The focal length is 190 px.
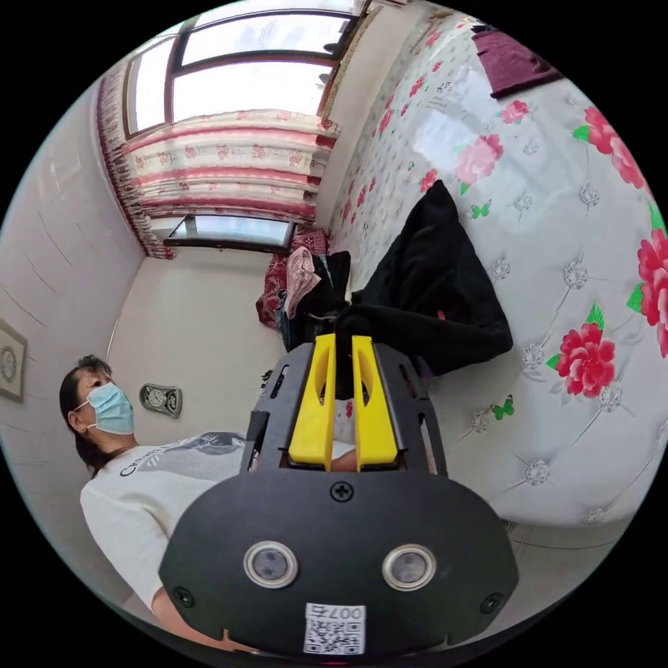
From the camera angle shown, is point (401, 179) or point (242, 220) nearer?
point (401, 179)

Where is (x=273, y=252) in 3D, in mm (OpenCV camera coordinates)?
(-631, -911, 1818)

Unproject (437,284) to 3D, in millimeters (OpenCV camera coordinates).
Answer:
(186, -104, 319)

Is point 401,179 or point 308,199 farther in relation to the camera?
point 308,199

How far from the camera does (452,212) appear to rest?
0.28 metres

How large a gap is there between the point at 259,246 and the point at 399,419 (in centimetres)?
212.8

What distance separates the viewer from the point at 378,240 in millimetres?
717

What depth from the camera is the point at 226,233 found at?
6.089 feet

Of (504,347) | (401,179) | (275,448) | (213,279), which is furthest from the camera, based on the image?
(213,279)

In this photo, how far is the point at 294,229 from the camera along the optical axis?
76.94 inches

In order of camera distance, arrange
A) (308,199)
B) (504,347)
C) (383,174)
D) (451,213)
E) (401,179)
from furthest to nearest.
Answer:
1. (308,199)
2. (383,174)
3. (401,179)
4. (451,213)
5. (504,347)

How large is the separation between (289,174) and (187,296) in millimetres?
1819

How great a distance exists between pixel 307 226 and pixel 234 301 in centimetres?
120.8

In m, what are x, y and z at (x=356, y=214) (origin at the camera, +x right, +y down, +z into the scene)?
(0.134, -0.798, 1.076)

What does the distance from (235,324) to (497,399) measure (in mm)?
2296

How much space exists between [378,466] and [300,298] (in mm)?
941

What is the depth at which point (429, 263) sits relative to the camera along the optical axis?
326 millimetres

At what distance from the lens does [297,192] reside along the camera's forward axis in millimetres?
1518

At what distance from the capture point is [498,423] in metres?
0.19

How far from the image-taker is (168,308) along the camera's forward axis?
1869 mm

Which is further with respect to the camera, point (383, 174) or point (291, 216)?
point (291, 216)

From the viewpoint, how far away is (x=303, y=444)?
0.206 feet

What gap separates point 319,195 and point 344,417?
1.89 m
